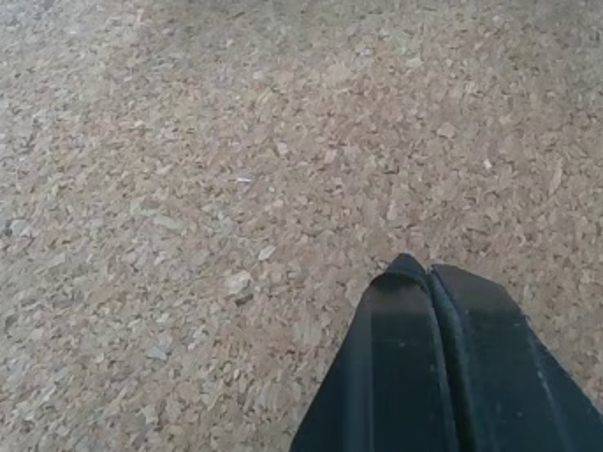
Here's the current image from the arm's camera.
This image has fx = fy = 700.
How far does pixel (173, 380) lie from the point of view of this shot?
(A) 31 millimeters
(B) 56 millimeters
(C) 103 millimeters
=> C
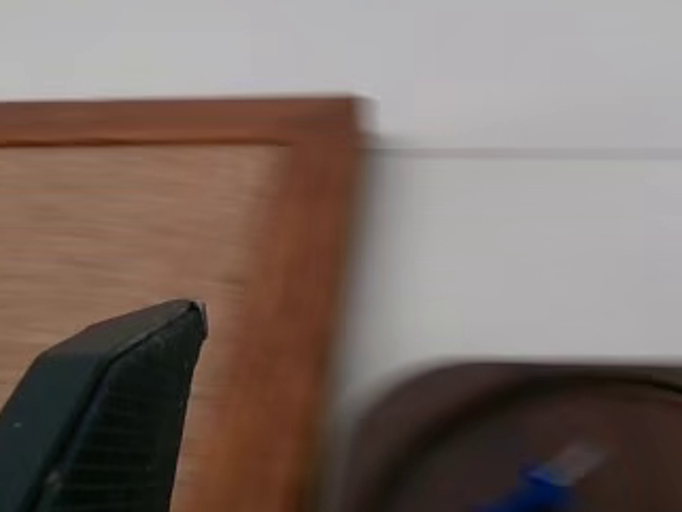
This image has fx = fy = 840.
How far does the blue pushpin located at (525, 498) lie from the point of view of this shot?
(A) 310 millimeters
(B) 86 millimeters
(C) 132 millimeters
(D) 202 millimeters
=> C
